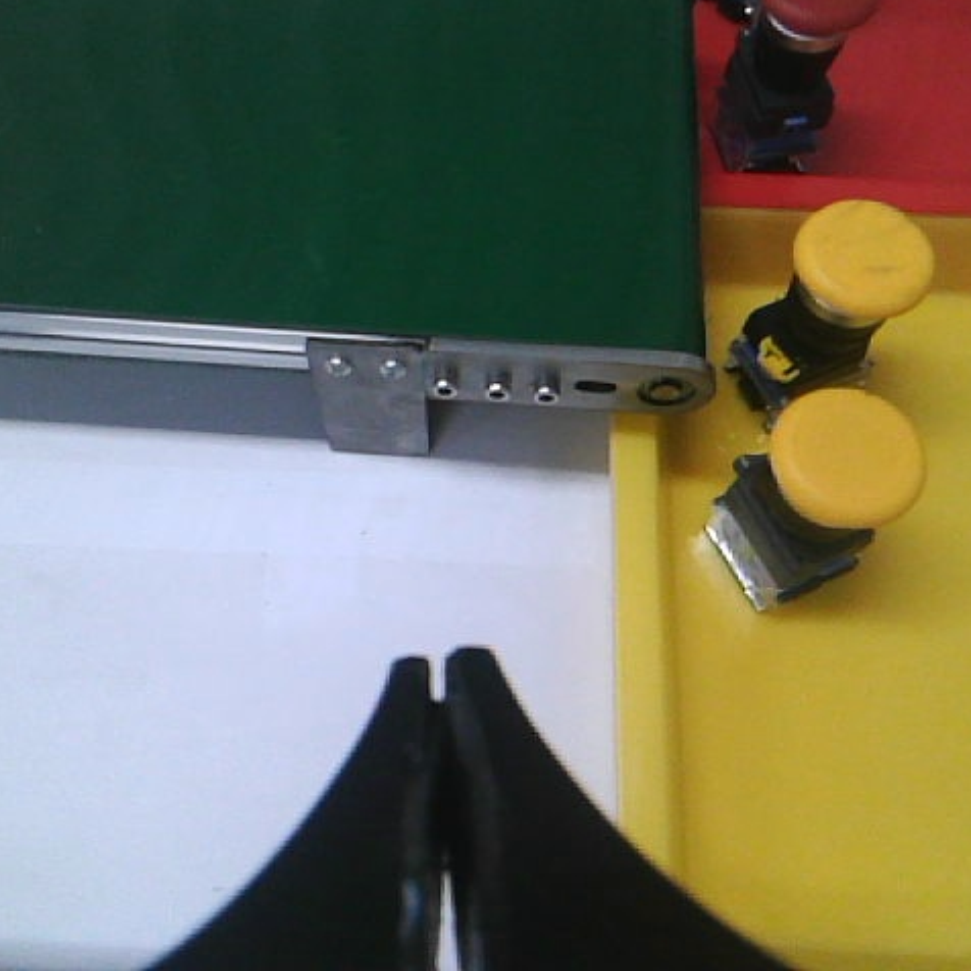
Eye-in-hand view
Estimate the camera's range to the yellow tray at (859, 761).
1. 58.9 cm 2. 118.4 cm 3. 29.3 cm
3
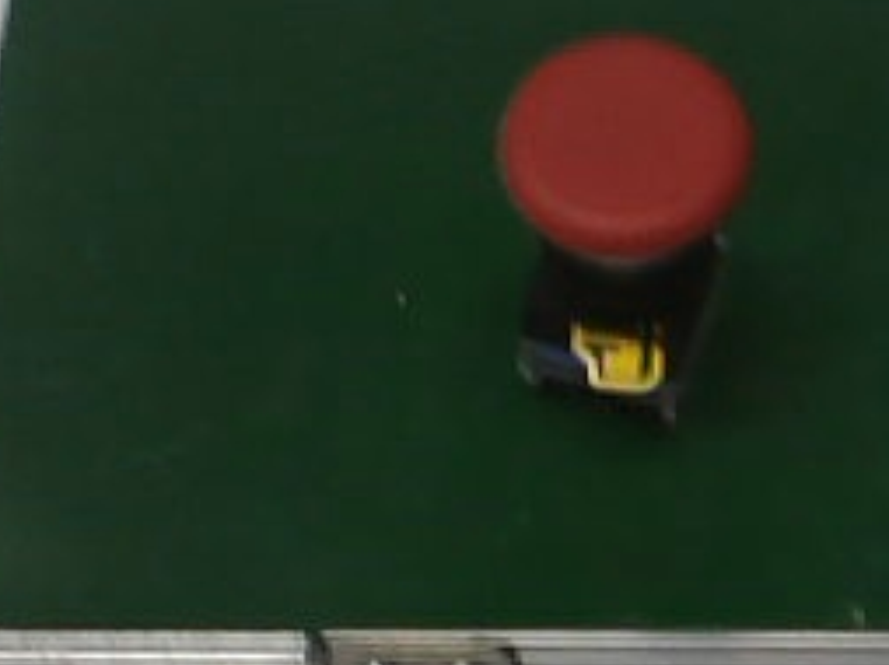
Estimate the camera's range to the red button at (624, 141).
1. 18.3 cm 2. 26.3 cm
2
